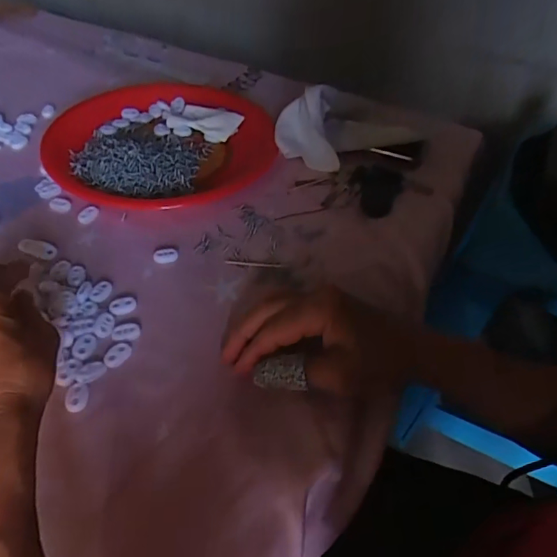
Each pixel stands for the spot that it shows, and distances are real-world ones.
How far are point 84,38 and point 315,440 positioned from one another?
2.591 ft

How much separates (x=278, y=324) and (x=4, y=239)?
0.29m

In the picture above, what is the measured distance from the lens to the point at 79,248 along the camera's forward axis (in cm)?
45.2

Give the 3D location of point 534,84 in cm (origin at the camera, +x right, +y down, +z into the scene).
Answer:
(40.4, -30.6, 76.5)

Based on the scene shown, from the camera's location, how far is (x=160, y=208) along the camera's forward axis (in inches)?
18.72

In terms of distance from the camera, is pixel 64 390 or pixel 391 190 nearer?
pixel 64 390

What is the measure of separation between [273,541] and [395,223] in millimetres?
332

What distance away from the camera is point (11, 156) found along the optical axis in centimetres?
55.7

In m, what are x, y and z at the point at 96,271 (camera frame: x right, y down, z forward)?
(-0.163, -0.006, 0.435)

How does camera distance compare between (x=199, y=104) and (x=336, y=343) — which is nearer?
(x=336, y=343)

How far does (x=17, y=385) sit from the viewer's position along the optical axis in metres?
0.26

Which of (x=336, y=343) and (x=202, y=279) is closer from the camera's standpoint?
(x=336, y=343)

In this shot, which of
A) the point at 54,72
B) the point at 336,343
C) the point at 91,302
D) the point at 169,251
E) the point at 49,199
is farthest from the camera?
the point at 54,72

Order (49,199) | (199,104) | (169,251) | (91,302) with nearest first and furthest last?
(91,302)
(169,251)
(49,199)
(199,104)

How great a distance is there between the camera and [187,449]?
0.33m

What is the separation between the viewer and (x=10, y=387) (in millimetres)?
252

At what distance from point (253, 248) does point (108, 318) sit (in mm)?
148

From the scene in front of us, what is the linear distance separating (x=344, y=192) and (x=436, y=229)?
0.11 meters

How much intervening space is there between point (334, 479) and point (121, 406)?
15.8 centimetres

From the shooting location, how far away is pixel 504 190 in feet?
1.98

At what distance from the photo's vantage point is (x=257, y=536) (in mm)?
288

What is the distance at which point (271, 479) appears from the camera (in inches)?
12.01

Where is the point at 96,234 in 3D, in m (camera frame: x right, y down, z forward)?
(-0.176, -0.042, 0.468)
